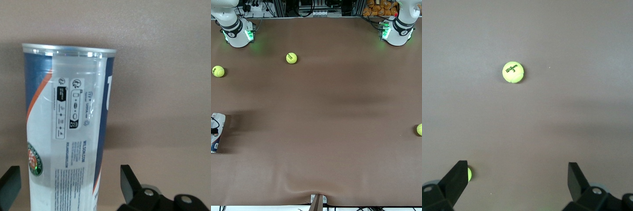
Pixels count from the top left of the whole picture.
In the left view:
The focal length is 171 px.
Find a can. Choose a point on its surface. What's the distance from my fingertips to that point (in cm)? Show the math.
Where the fingertips would meet: pixel (70, 168), depth ≈ 16.4 cm
Can: pixel (67, 127), depth ≈ 12.2 cm
Ahead = object depth − fingertip depth = 12.2 − 16.4 = -4.2 cm
Right of the fingertips ≈ 0.1 cm
Down from the fingertips ≈ -4.4 cm
Total distance = √(ahead² + right² + down²) = √((-4.2)² + 0.1² + (-4.4)²) = 6.1 cm
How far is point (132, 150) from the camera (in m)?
0.208
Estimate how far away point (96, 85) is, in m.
0.119
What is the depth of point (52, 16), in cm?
16.4
